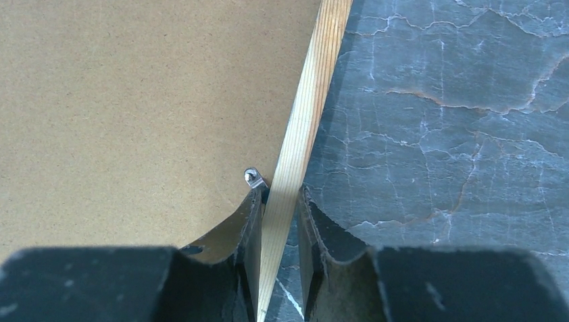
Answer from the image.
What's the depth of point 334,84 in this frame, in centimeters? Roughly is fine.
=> 16 centimeters
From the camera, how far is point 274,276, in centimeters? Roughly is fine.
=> 16 centimeters
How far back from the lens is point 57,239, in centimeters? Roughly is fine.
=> 17 centimeters
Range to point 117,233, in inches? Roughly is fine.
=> 7 inches
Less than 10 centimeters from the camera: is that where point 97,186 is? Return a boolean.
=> false
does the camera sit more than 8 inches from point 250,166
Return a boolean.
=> false
